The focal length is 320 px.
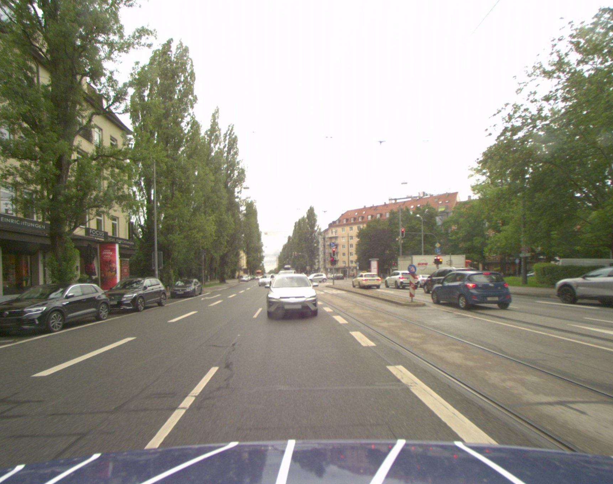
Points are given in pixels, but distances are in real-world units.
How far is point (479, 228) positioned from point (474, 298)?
59.5 m

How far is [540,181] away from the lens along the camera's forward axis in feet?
78.4

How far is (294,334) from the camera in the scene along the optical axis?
8.38 meters

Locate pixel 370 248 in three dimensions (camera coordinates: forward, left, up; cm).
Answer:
(7208, -1379, -179)

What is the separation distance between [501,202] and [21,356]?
29527 mm

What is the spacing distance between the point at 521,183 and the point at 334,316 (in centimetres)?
2236

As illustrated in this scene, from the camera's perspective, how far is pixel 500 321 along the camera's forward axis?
399 inches

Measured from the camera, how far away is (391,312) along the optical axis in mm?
12337

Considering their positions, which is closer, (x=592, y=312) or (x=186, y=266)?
(x=592, y=312)

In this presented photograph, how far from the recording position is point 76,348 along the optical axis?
25.2 feet

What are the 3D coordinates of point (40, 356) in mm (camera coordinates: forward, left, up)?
(6849, 6056, -2601)

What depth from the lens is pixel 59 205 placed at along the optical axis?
16013 millimetres

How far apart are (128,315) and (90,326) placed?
118 inches

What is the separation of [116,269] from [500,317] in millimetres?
23320

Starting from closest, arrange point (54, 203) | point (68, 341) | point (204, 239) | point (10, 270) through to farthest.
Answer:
point (68, 341), point (54, 203), point (10, 270), point (204, 239)

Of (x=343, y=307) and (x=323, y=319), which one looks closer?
(x=323, y=319)

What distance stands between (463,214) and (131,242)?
57.0 m

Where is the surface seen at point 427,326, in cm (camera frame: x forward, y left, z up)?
(918, -342, -243)

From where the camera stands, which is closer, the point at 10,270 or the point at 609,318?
the point at 609,318

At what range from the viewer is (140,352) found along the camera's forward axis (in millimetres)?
7000

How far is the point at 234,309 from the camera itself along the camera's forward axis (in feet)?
49.4

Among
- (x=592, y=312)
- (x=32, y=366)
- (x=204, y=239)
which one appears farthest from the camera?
(x=204, y=239)

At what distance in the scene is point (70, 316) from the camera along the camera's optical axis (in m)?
10.1
